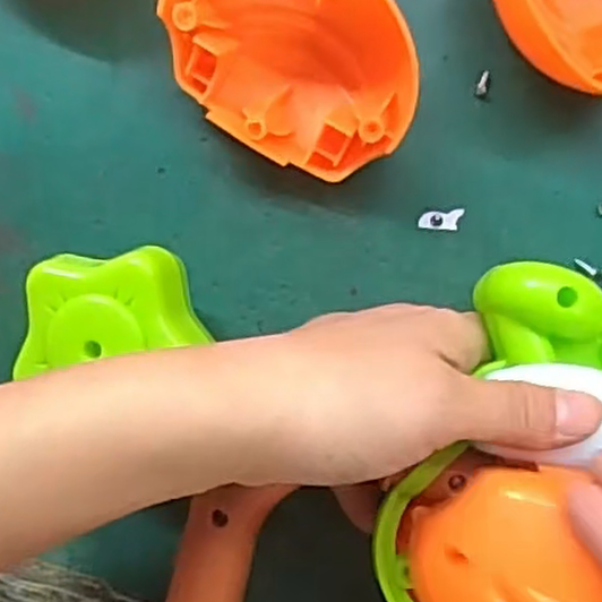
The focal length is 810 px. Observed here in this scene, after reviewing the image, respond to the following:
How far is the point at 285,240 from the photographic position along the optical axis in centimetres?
31.4

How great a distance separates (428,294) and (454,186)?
4.2 centimetres

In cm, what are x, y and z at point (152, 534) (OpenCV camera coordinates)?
(-5.9, 9.2, 31.3)

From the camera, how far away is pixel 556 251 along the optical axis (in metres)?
0.31

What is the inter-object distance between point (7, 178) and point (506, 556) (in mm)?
230

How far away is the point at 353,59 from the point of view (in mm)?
304

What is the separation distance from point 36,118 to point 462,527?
22.0 centimetres

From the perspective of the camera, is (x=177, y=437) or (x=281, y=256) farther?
(x=281, y=256)

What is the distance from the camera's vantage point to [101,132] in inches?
12.52

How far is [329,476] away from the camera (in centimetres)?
22.0

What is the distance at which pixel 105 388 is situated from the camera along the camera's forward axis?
207 millimetres

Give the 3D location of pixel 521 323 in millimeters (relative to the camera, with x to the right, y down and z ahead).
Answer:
(71, 7, 262)

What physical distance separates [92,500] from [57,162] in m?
0.16

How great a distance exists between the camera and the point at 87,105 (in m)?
0.32

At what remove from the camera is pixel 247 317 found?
31.4 cm

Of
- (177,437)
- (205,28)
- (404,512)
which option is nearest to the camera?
(177,437)

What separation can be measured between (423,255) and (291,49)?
0.09 metres

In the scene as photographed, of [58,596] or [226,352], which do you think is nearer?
[226,352]

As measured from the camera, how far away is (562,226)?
31.0 cm

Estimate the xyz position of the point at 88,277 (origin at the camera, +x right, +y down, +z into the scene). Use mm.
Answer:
(-70, -8, 268)

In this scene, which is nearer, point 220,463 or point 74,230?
point 220,463

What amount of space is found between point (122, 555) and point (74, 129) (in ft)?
0.55

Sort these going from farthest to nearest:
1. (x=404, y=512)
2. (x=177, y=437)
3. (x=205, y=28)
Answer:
1. (x=205, y=28)
2. (x=404, y=512)
3. (x=177, y=437)
